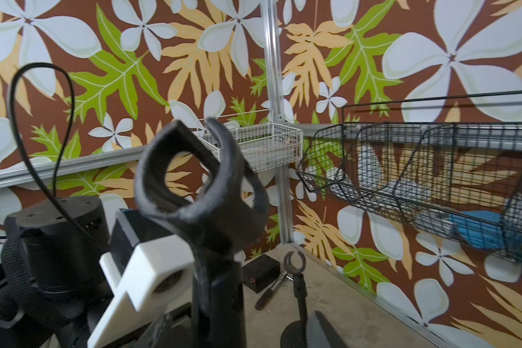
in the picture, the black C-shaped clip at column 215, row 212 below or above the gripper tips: Above.
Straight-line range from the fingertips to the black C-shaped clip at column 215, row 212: 52 millimetres.
